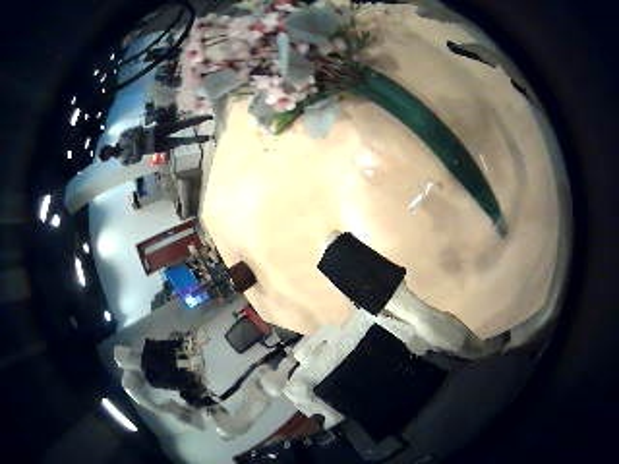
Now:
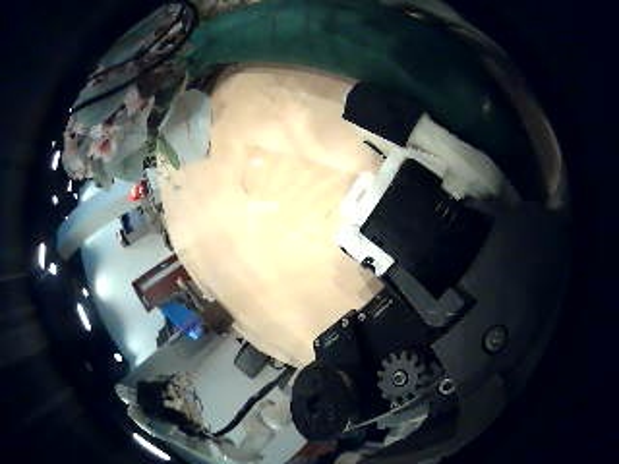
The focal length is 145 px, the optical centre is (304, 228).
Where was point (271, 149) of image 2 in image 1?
[379, 151]
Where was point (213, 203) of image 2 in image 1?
[314, 169]
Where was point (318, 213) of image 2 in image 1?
[394, 184]
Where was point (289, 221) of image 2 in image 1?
[377, 186]
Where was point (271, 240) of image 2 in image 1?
[360, 196]
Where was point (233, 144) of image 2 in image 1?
[353, 139]
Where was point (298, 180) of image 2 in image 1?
[389, 168]
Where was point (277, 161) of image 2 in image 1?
[381, 157]
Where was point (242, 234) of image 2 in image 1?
[335, 192]
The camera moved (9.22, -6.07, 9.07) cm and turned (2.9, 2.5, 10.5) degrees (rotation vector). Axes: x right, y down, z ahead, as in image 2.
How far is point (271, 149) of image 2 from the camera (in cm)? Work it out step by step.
Match in image 1: (379, 151)
Lens distortion: too large to triangulate
Depth ≈ 8.1 cm
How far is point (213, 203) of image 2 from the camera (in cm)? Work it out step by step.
Match in image 1: (314, 169)
Lens distortion: too large to triangulate
Depth ≈ 14.6 cm
